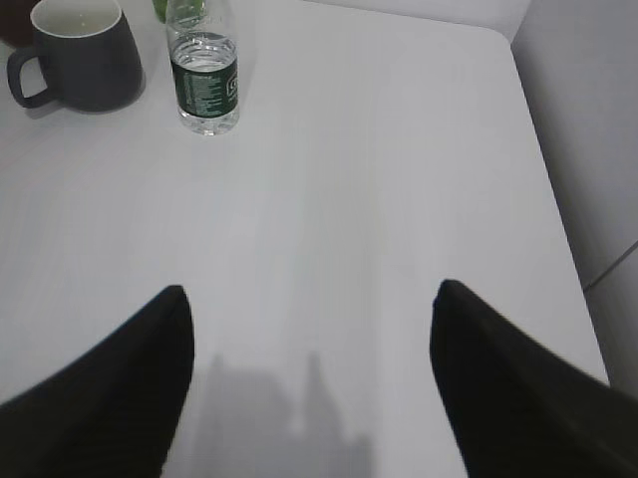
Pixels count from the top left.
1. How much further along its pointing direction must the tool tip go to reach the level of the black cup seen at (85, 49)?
about 34.2 cm
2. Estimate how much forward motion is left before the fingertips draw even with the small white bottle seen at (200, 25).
about 32.9 cm
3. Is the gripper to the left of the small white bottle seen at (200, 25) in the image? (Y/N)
N
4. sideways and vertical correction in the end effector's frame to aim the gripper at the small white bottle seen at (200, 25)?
8.7 cm to the left / 5.3 cm up
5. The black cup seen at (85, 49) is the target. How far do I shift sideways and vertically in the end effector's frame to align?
18.7 cm to the left / 3.3 cm up
